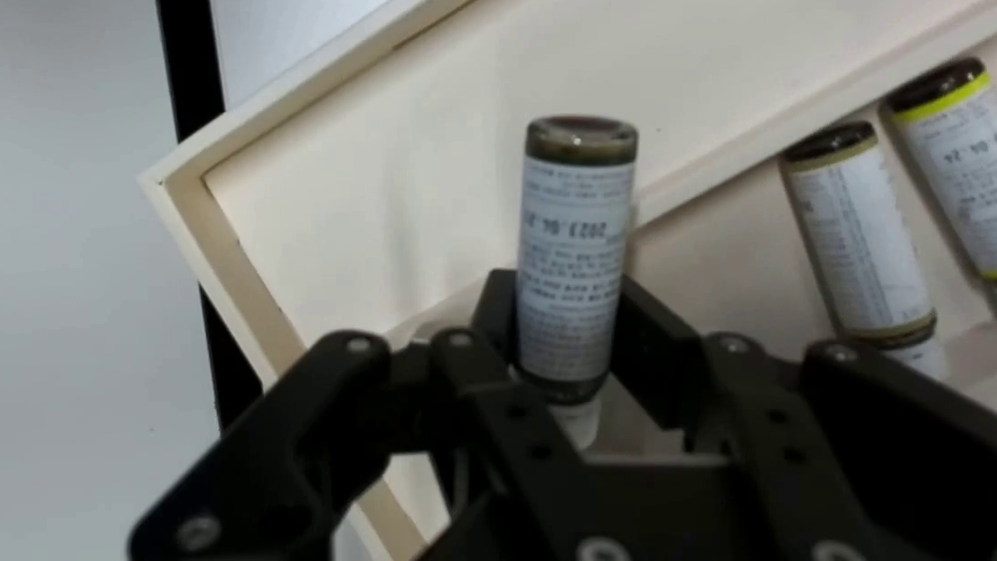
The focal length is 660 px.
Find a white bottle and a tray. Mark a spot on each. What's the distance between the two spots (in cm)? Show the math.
White bottle: pixel (578, 263), depth: about 14.1 cm
Tray: pixel (348, 209), depth: about 22.6 cm
Offset in the image plane: about 6.3 cm
Depth offset = 22.6 - 14.1 = 8.5 cm
Total distance = sqrt(offset in the image plane^2 + depth offset^2) = sqrt(6.3^2 + 8.5^2) = 10.6 cm
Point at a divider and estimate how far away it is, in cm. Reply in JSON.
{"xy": [762, 142], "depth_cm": 18.5}
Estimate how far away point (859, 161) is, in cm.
18.3
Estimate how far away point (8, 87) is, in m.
0.24
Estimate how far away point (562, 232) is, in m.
0.14
